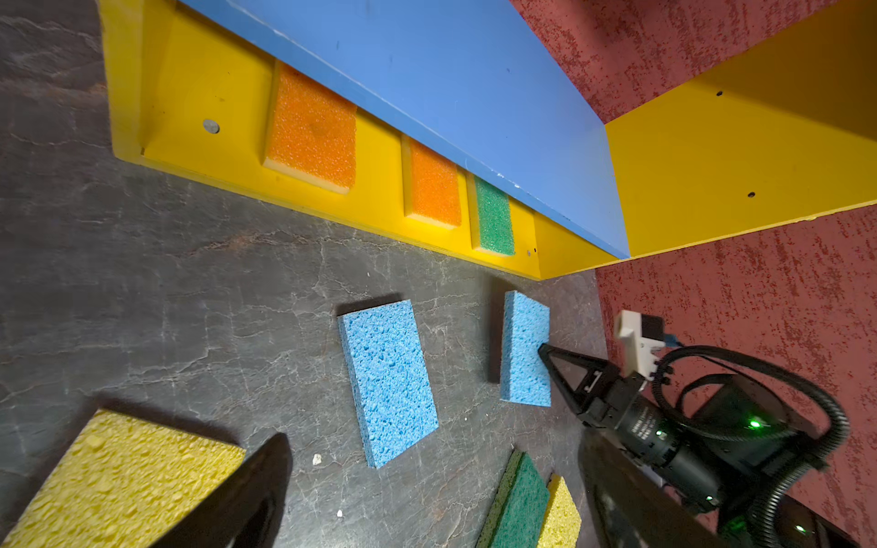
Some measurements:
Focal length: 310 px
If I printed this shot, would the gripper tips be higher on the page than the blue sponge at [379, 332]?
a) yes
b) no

b) no

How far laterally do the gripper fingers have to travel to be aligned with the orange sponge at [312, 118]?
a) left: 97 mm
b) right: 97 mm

a) left: 97 mm

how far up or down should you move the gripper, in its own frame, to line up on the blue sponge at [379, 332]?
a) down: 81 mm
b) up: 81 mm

a) down: 81 mm

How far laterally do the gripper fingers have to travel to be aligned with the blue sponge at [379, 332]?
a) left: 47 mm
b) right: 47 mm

a) left: 47 mm

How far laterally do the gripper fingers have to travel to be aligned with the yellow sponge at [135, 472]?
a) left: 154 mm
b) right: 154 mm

a) left: 154 mm

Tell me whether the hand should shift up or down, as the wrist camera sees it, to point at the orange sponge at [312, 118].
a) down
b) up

b) up

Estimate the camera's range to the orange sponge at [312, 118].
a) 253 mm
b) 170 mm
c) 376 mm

a) 253 mm

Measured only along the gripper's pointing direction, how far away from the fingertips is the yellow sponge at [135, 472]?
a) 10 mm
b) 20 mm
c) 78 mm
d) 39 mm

d) 39 mm

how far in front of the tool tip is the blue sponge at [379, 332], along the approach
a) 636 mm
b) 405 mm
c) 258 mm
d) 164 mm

d) 164 mm

